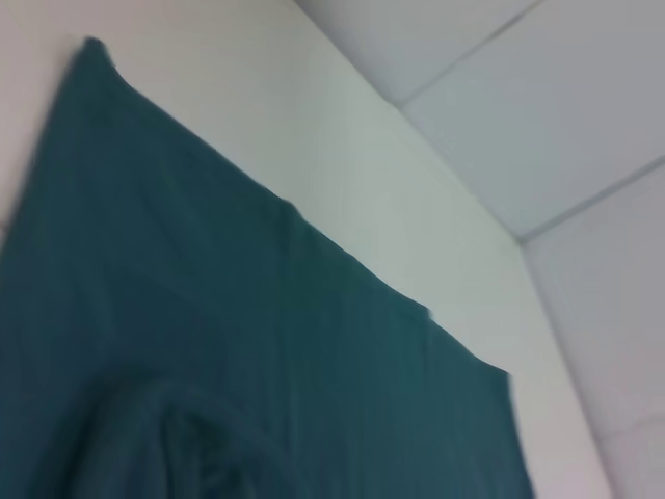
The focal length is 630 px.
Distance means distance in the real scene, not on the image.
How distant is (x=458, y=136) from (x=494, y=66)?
0.12 metres

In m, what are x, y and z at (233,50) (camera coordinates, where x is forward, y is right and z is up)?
(0.569, -0.083, 0.182)

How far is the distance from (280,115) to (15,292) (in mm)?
356

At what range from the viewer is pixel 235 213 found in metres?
0.43

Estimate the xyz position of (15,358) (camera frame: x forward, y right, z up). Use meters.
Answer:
(0.245, -0.119, -0.040)

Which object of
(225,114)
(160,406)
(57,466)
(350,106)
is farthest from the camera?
(350,106)

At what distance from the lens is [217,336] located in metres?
0.35

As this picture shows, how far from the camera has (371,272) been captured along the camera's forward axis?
0.56 metres

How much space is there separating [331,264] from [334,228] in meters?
0.05

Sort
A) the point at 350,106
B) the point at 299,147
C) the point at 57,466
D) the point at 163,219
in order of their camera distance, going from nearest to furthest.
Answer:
1. the point at 57,466
2. the point at 163,219
3. the point at 299,147
4. the point at 350,106

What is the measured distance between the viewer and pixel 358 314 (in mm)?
496

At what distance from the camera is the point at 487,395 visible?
623 mm

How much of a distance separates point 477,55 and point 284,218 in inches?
20.21

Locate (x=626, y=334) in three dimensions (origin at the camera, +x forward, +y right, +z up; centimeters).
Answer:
(93.1, 43.7, -11.7)

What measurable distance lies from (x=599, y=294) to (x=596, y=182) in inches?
7.32

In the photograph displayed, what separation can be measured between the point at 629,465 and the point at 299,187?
2.045 ft

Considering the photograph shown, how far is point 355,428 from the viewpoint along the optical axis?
411 millimetres

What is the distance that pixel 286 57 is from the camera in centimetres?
66.4

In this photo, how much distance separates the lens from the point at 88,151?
34.1 centimetres

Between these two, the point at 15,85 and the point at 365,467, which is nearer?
the point at 15,85

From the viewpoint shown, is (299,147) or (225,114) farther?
(299,147)

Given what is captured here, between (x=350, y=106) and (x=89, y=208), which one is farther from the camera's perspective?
(x=350, y=106)

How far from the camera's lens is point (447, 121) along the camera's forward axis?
36.73 inches
